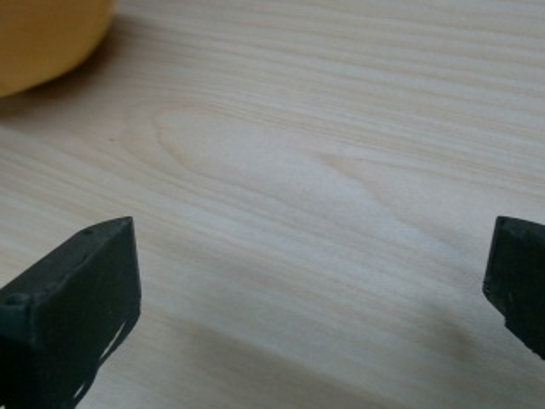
Let me know the depth of pixel [286, 132]. (Unit: cm) No need to be exact.
Its depth is about 14 centimetres.
What depth would a depth sensor at the camera report for pixel [273, 328] in cm? No need to be exact.
11 centimetres, roughly.
pixel [304, 116] or pixel [104, 391] nearer to camera
Closer: pixel [104, 391]
